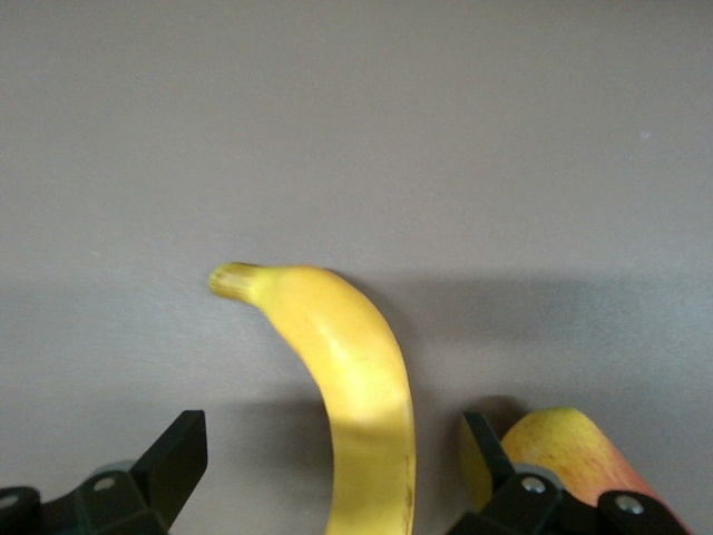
range to the spot at pixel (638, 177)	203mm
sensor-to-banana at pixel (347, 357) distance	169mm
depth reading for the spot at pixel (412, 188)	209mm
Euclidean the banana at pixel (347, 357)–the spot at pixel (638, 177)	162mm
